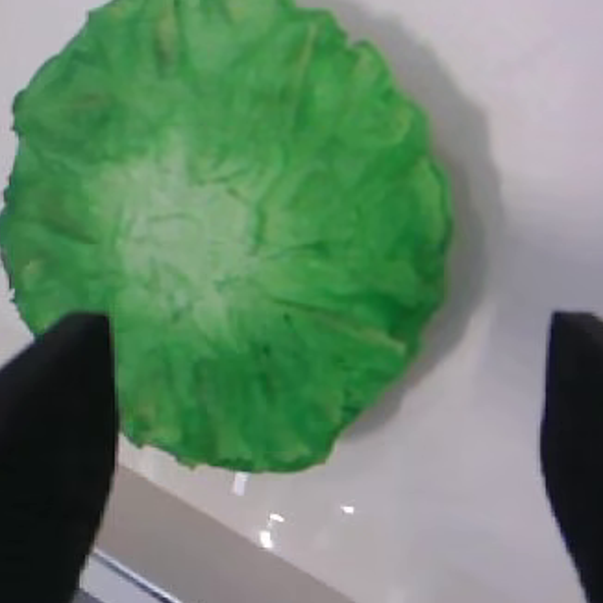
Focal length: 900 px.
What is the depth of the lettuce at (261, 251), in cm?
21.3
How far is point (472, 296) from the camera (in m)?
0.217
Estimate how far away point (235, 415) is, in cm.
20.7
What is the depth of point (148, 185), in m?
0.209
